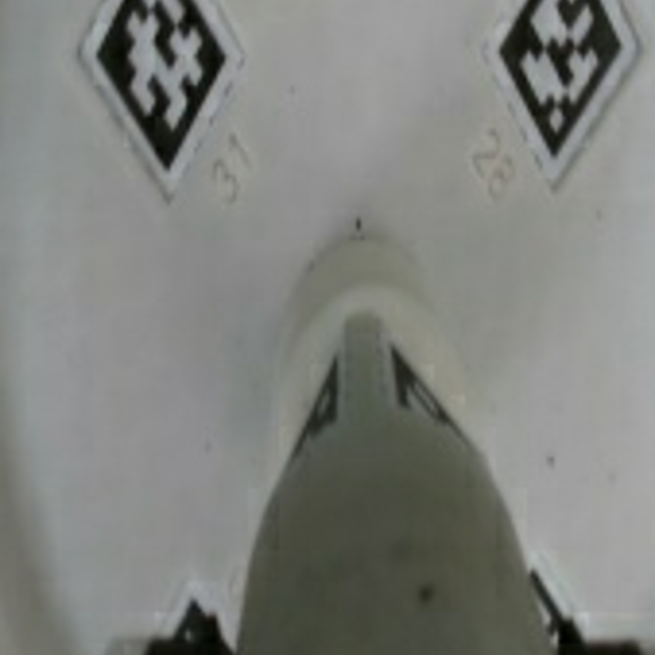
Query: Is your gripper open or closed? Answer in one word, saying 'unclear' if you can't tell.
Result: Unclear
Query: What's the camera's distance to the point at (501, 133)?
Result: 5.5 in.
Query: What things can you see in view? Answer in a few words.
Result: Black-and-white square markers, printed numbers, a pale surface, a rounded grey-green tapered object
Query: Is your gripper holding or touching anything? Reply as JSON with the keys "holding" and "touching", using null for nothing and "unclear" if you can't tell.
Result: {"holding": "unclear", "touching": "unclear"}
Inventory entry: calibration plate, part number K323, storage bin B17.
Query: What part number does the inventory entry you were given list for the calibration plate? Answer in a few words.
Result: Part number K323
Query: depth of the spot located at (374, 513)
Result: 2.8 in.
